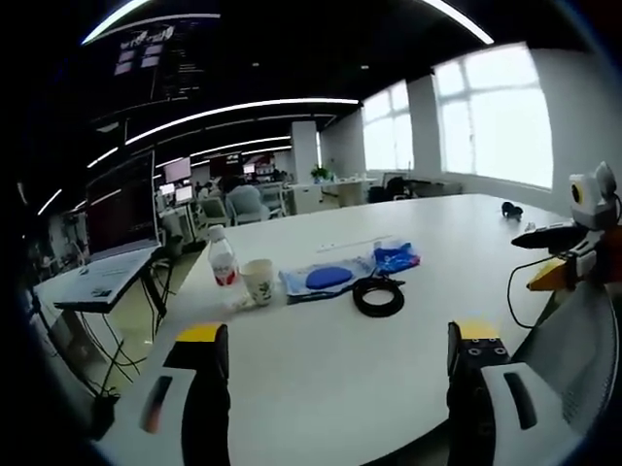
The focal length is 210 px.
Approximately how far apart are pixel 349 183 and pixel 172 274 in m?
3.393

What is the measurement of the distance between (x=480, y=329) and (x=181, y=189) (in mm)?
3800

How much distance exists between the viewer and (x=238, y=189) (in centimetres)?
224.4

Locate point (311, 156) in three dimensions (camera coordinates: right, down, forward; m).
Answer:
(-0.578, -2.416, 5.658)

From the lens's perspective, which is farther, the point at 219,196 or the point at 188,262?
the point at 188,262

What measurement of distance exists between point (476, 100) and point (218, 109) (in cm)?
441.9

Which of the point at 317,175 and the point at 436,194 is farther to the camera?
the point at 317,175

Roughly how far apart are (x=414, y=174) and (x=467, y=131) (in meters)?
1.310

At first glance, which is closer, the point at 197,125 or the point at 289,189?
the point at 289,189

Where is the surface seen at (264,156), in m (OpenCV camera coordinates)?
(-1.980, -2.466, 5.563)

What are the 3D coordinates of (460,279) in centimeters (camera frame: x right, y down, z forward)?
(30.7, 9.4, 41.6)

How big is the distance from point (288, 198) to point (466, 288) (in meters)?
3.314

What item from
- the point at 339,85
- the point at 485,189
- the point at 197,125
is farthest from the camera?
the point at 197,125

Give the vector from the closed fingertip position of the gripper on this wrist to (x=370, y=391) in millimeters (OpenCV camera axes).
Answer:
(52, 142, 81)

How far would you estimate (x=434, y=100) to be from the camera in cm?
231.1

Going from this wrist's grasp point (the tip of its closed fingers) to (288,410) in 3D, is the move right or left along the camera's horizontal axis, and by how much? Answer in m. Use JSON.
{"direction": "left", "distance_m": 0.050}

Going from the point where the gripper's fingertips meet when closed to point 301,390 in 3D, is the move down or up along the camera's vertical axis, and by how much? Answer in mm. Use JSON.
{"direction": "down", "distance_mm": 147}

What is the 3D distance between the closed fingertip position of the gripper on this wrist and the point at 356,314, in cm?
25.7

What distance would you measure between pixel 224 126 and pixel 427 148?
493.9cm

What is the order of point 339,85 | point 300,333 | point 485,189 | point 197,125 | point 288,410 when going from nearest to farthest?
point 288,410 → point 300,333 → point 485,189 → point 339,85 → point 197,125

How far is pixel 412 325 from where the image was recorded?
31.0 cm

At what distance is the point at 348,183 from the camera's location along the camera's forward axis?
3.557 m

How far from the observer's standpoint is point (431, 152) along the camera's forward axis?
9.099 feet

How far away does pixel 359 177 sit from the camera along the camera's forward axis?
3774mm

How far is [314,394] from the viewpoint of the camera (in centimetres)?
20.7

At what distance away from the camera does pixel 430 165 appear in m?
2.867

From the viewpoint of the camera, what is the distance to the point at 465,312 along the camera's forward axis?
1.018ft
